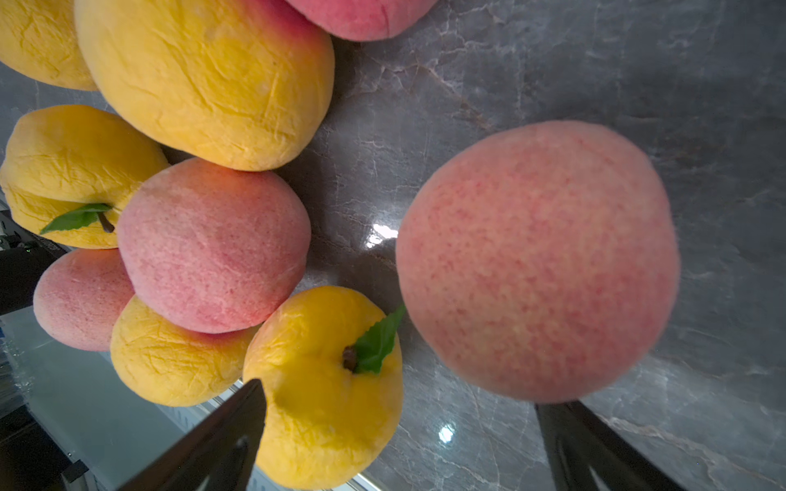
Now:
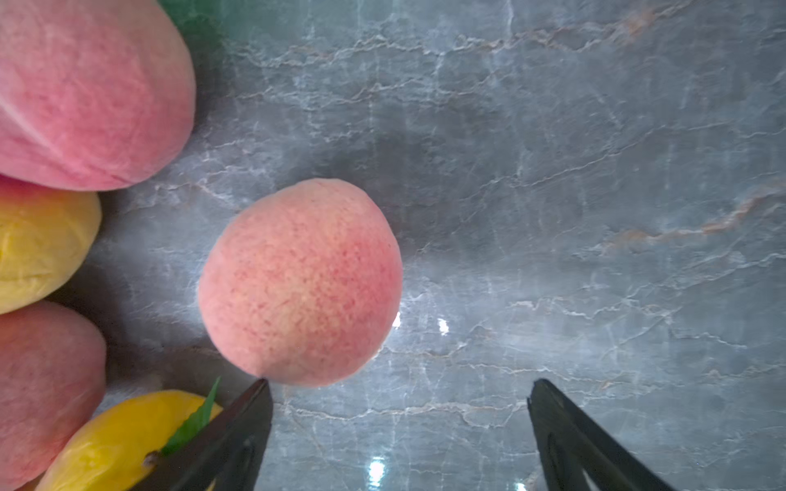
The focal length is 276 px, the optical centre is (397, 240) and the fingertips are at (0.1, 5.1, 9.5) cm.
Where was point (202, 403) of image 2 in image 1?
[383, 316]
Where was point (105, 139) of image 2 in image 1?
out of view
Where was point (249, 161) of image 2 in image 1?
[498, 34]
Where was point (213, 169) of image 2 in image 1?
[448, 45]
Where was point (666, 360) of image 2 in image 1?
out of view
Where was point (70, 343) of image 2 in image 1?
[293, 215]
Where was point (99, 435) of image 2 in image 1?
[308, 311]
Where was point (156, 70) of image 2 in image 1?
out of view
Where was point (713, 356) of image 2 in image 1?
out of view
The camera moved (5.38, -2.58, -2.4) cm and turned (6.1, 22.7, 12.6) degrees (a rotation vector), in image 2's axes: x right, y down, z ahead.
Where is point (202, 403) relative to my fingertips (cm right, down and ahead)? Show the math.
Match in image 1: (383, 316)
Lens distortion: small
Without the rotation = (383, 316) rotated by (-6.1, -22.7, -12.6) degrees = (287, 372)
Parallax in x = 287 − 202 = 85 px
Pixels from centre = 287 − 397 = -110 px
Depth = (focal length × move right − pixels from centre × move ahead) / parallax = (276 × 5.38 − (-110) × (-2.4)) / 85 = (1484.88 − 264) / 85 = 1220.88 / 85 = 14.4 cm
Right of the camera ≈ -10.2 cm
Down from the camera ≈ 8.0 cm
Offset = (right, down, depth) − fingertips = (-10.2, 8.0, 14.4) − (0.1, 5.1, 9.5) = (-10.3, 2.9, 4.9) cm
Between the fingers? no
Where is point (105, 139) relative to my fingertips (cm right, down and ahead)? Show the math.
Match in image 1: out of view, so can't triangulate
Depth ≈ 8.7 cm
Right of the camera ≈ -9.3 cm
Down from the camera ≈ -3.0 cm
Offset = (right, down, depth) − fingertips = (-9.3, -3.0, 8.7) − (0.1, 5.1, 9.5) = (-9.4, -8.1, -0.8) cm
Between the fingers? no
